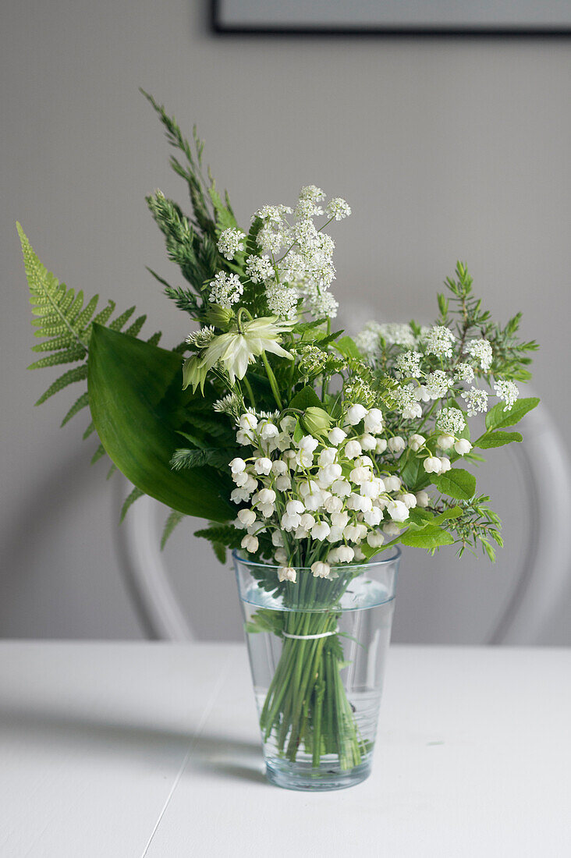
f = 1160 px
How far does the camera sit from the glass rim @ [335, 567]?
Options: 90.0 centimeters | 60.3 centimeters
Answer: 60.3 centimeters
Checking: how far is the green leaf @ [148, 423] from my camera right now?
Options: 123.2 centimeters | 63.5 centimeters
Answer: 63.5 centimeters
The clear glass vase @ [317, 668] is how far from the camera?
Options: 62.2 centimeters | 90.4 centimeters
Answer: 62.2 centimeters
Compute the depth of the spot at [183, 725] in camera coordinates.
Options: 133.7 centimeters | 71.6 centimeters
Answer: 71.6 centimeters
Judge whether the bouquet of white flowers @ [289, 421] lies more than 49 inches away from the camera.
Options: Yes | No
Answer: No
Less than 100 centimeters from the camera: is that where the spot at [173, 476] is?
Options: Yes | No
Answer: Yes
